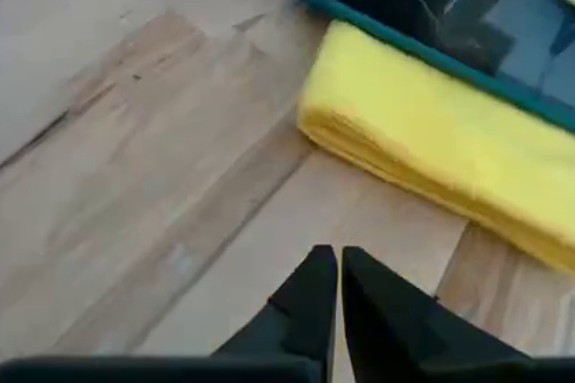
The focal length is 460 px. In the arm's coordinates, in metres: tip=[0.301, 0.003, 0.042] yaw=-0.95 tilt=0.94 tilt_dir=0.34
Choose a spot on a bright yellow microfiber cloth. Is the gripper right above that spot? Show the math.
Bright yellow microfiber cloth: at (431, 133)
Where the gripper would land: (279, 321)
Error right in the picture ≈ 0.059 m
Error up in the picture ≈ 0.079 m
Picture right, in the arm's axes = (cos(yaw), sin(yaw)) = (cos(-0.95), sin(-0.95)) = (0.582, -0.813)
Picture up, in the arm's axes = (-sin(yaw), cos(yaw)) = (0.813, 0.582)
Move = error right × picture right + error up × picture up = 0.059 × (0.582, -0.813) + 0.079 × (0.813, 0.582) = (0.099, -0.002) m
Target = tip + move = (0.301, 0.003) + (0.099, -0.002) = (0.400, 0.001) m
Distance to move = √(0.099² + (-0.002)²) = 0.099 m
Lined up (within 0.02 m)? 0.099 ≥ 0.02, so no
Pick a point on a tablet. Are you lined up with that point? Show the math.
Tablet: at (444, 0)
Where the gripper would land: (279, 321)
Error right in the picture ≈ 0.078 m
Error up in the picture ≈ 0.166 m
Picture right, in the arm's axes = (cos(yaw), sin(yaw)) = (cos(-0.95), sin(-0.95)) = (0.582, -0.813)
Picture up, in the arm's axes = (-sin(yaw), cos(yaw)) = (0.813, 0.582)
Move = error right × picture right + error up × picture up = 0.078 × (0.582, -0.813) + 0.166 × (0.813, 0.582) = (0.180, 0.033) m
Target = tip + move = (0.301, 0.003) + (0.180, 0.033) = (0.481, 0.036) m
Distance to move = √(0.180² + 0.033²) = 0.183 m
Lined up (within 0.02 m)? 0.183 ≥ 0.02, so no
